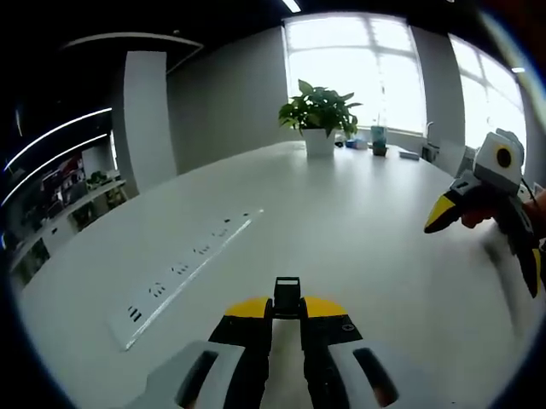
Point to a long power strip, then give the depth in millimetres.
(x=183, y=273), 185 millimeters
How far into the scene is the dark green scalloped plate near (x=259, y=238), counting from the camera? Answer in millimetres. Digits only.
can't see any dark green scalloped plate
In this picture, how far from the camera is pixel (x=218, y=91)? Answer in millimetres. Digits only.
2144
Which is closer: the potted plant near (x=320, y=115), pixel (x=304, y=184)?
pixel (x=304, y=184)
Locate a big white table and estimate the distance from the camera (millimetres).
(x=367, y=230), 233 millimeters
